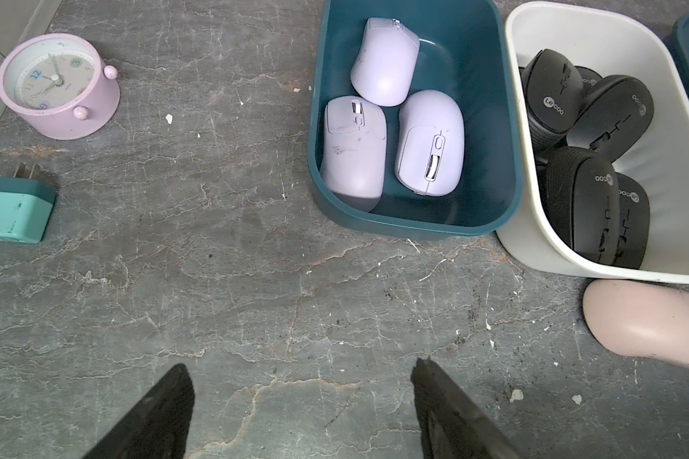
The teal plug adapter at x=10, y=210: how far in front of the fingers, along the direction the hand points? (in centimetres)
~14.9cm
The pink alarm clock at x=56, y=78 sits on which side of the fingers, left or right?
left
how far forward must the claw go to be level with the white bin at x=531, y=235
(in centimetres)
~14.2cm
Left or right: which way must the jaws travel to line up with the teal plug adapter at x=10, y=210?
left
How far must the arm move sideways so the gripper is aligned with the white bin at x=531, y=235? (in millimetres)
right by 175mm
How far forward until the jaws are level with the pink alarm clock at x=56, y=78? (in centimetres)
~22.9cm
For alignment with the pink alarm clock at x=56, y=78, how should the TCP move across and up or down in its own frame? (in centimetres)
left by 21.9cm, up by 6.4cm
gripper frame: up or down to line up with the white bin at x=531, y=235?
down
